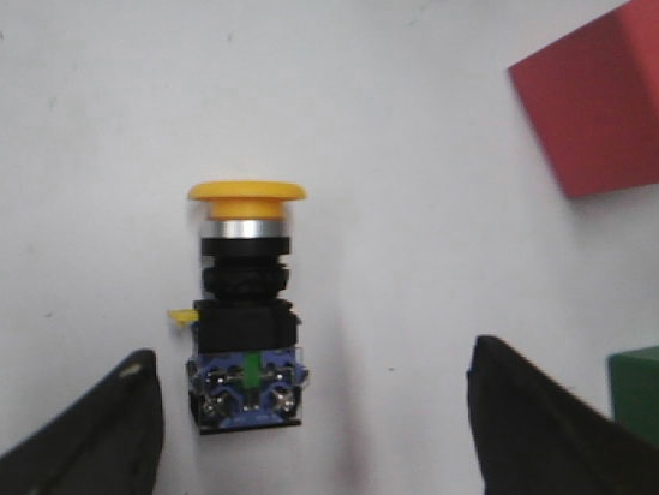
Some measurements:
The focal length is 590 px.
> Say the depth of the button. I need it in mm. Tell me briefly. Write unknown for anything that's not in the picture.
The z-distance from the camera to the button is 178 millimeters.
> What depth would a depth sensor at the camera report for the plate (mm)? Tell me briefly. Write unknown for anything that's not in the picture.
unknown
